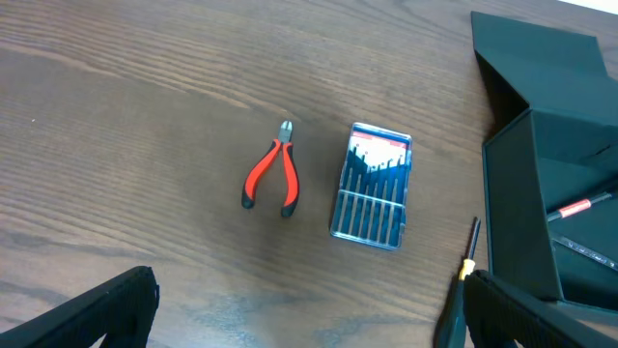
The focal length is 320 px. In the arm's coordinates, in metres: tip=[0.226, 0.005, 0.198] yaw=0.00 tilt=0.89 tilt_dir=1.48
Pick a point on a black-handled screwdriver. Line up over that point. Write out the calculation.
Black-handled screwdriver: at (454, 328)
Spot straight below the gripper: (282, 306)
Offset right in the image ≈ 0.158 m
Offset up in the image ≈ -0.018 m
Image right, in the arm's axes = (cos(yaw), sin(yaw)) = (cos(0.00), sin(0.00)) = (1.000, 0.000)
Image up, in the arm's axes = (-sin(yaw), cos(yaw)) = (0.000, 1.000)
Move = offset right * image right + offset up * image up = 0.158 * (1.000, 0.000) + (-0.018) * (0.000, 1.000) = (0.158, -0.018) m
Target = tip + move = (0.226, 0.005) + (0.158, -0.018) = (0.384, -0.013) m
Length of the move = sqrt(0.158^2 + (-0.018)^2) = 0.159 m
Lined up to begin with (within 0.02 m)? 0.159 >= 0.02, so no
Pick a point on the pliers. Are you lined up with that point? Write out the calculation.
Pliers: at (282, 143)
Spot straight below the gripper: (282, 306)
Offset right in the image ≈ -0.008 m
Offset up in the image ≈ 0.164 m
Image right, in the arm's axes = (cos(yaw), sin(yaw)) = (cos(0.00), sin(0.00)) = (1.000, 0.000)
Image up, in the arm's axes = (-sin(yaw), cos(yaw)) = (0.000, 1.000)
Move = offset right * image right + offset up * image up = -0.008 * (1.000, 0.000) + 0.164 * (0.000, 1.000) = (-0.008, 0.164) m
Target = tip + move = (0.226, 0.005) + (-0.008, 0.164) = (0.218, 0.169) m
Length of the move = sqrt((-0.008)^2 + 0.164^2) = 0.164 m
Lined up (within 0.02 m)? 0.164 >= 0.02, so no
